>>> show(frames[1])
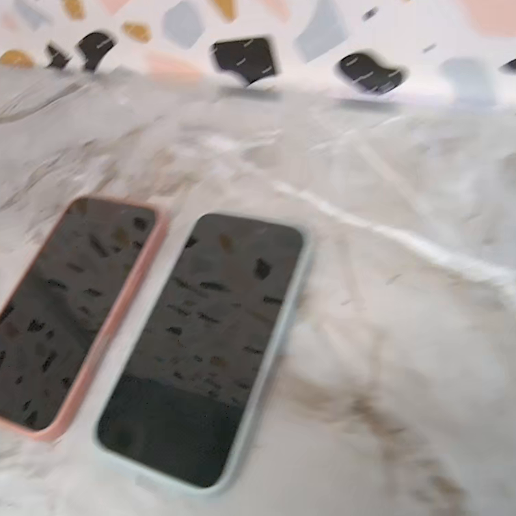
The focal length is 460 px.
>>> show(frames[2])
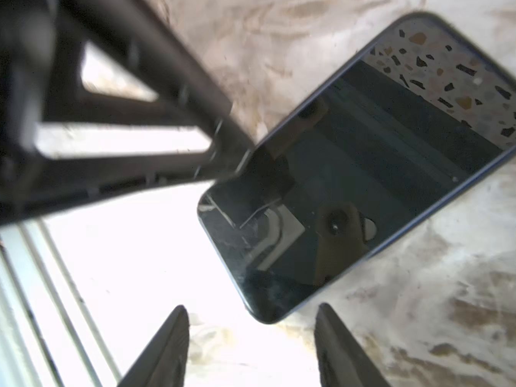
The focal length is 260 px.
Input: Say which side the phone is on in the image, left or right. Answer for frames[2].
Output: right
